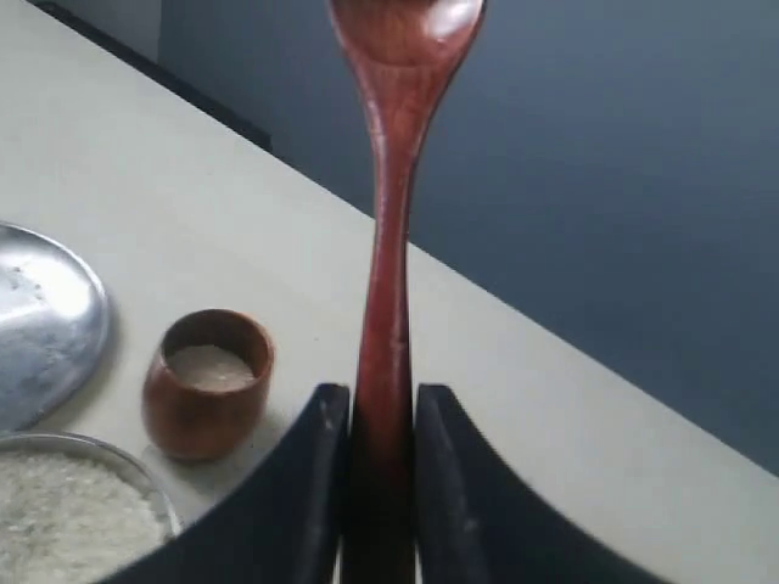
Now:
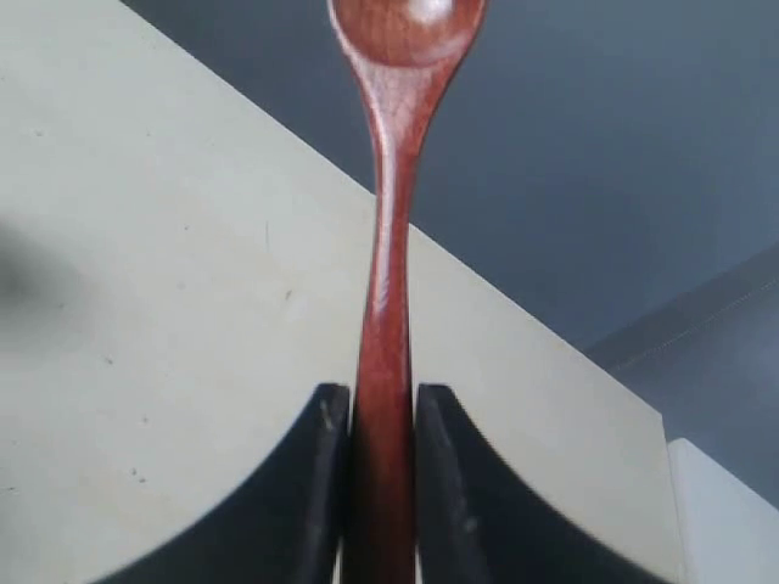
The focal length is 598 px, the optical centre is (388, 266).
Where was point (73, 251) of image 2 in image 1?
hidden
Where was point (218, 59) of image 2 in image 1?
[442, 247]
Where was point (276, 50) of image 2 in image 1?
[494, 234]
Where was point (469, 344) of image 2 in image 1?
[749, 539]
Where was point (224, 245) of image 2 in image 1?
hidden
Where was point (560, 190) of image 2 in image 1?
out of view
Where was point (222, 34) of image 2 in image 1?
[445, 227]
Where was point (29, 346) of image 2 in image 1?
hidden
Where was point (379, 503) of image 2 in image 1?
moved
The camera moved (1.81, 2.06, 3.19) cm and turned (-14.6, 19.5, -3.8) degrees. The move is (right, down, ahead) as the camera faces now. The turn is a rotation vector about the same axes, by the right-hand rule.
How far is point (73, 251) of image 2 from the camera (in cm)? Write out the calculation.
In image 1: hidden, so can't triangulate
Estimated depth ~ 38.2 cm
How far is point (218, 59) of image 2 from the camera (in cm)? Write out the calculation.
In image 1: (442, 247)
Lens distortion: small
Corrected for the turn = (442, 247) rotated by (14.6, -19.5, 3.8) degrees = (239, 82)
Parallax in y = 82 - 59 = 23 px
Pixels from centre = 82 - 266 = -184 px
Depth = (focal length * move down - pixels from centre * move ahead) / parallax = (598 * 2.06 - (-184) * 3.19) / 23 = (1231.88 - (-586.96)) / 23 = 1818.84 / 23 = 79.1 cm
